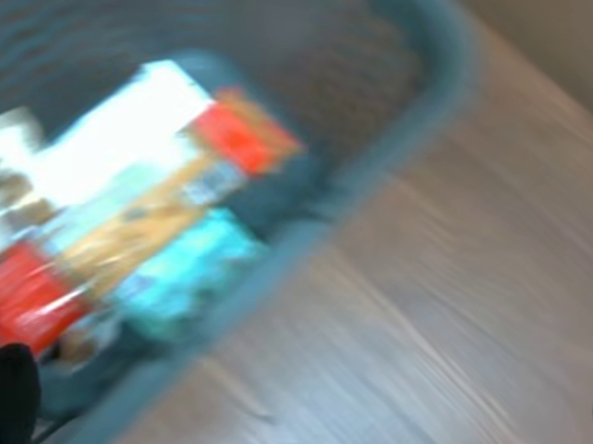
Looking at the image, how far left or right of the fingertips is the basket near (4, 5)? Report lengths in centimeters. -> 21.3 cm to the left
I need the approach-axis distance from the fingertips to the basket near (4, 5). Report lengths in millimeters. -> 312 mm
